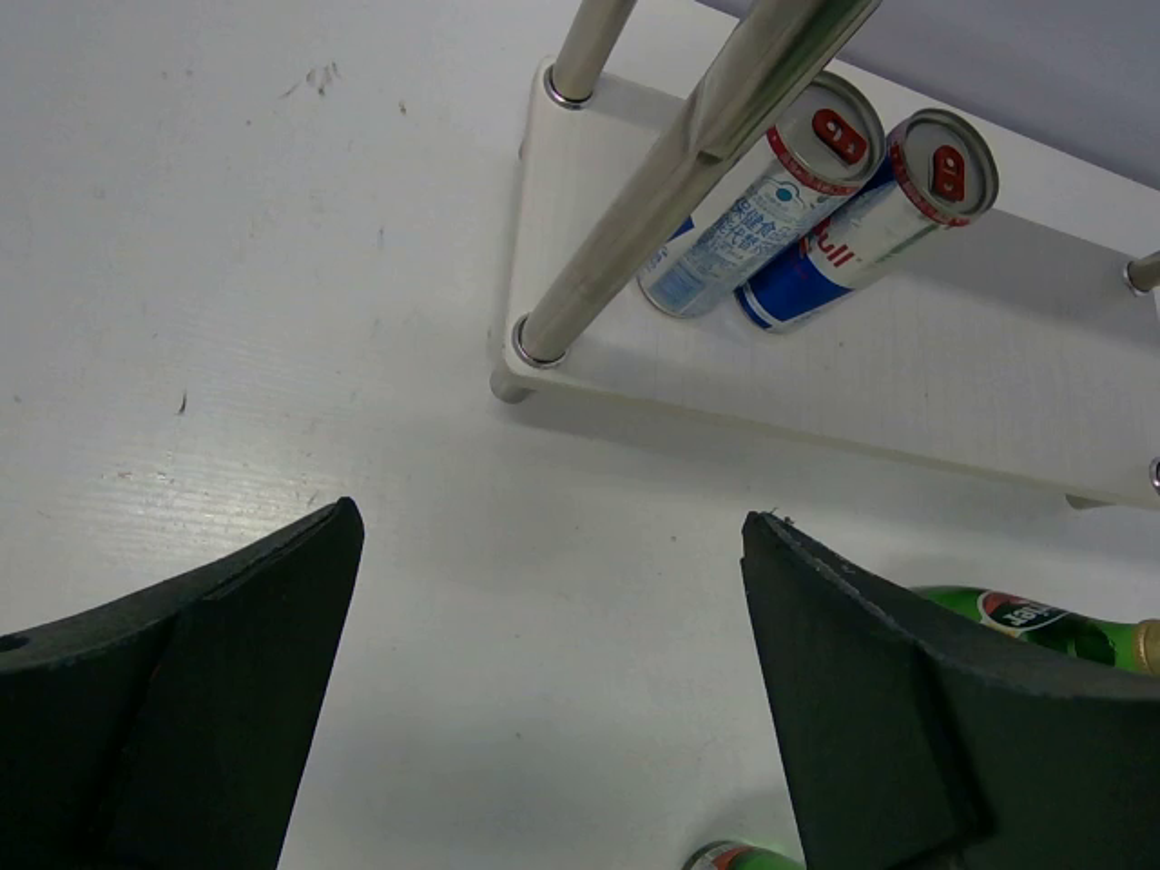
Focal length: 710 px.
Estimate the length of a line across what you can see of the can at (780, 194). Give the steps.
Real span ≈ 13.3 cm
Edge pixels: (672, 314), (868, 99)
Span in pixels = √((868 - 672)² + (314 - 99)²) = 291 px
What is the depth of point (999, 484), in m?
0.527
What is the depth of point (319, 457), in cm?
37.0
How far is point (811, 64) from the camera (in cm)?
17.0
